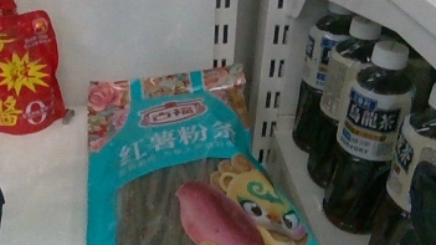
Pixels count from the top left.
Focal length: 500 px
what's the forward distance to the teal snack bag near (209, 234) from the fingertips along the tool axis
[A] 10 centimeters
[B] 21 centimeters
B
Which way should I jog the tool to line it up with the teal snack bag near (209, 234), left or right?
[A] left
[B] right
B
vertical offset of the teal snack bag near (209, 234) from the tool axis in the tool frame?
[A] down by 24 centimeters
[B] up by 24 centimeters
A
